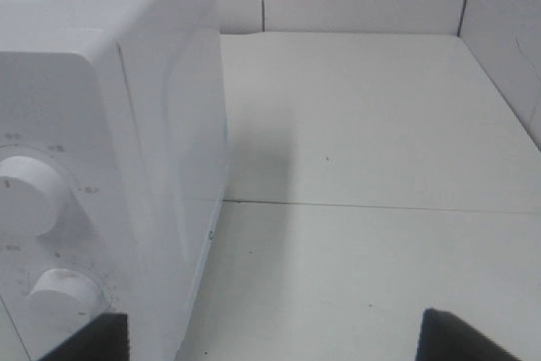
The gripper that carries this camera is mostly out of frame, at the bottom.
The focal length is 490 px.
> Is the tool tip left of the knobs @ [20, 193]? True or false?
False.
> If the gripper moves 0.074 metres in the direction it points, is it still short of the knobs @ [20, 193], or not? True or false?
True.
